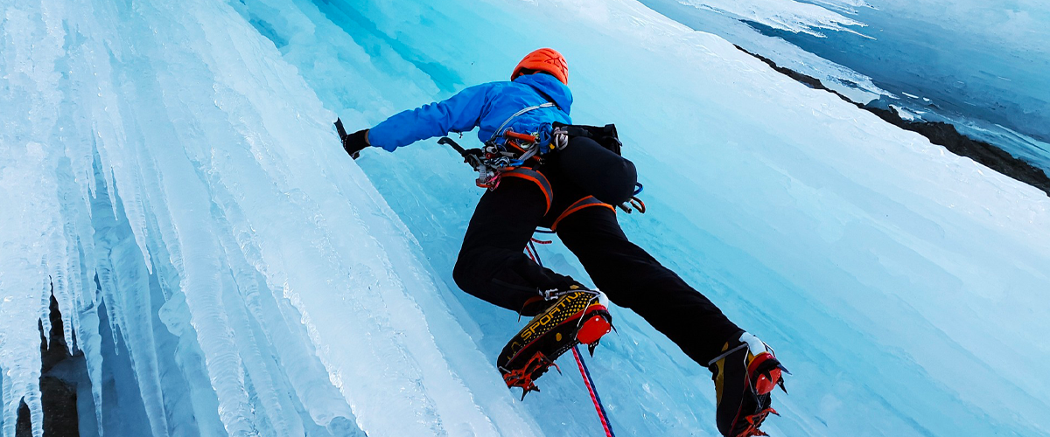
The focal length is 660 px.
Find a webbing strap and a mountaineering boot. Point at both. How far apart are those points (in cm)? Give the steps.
Webbing strap: at (514, 115), depth ≈ 211.3 cm
Mountaineering boot: at (555, 336), depth ≈ 159.0 cm
Offset in the image plane ≈ 62.0 cm
Depth offset = 211.3 − 159.0 = 52.3 cm
Distance = √(offset in the image plane² + depth offset²) = √(62.0² + 52.3²) = 81.1 cm
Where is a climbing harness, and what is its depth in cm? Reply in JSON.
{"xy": [532, 154], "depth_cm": 202.7}
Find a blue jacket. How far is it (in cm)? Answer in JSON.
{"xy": [479, 111], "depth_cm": 223.7}
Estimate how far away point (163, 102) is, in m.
2.31
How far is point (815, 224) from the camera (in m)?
2.49
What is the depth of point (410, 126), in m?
2.25
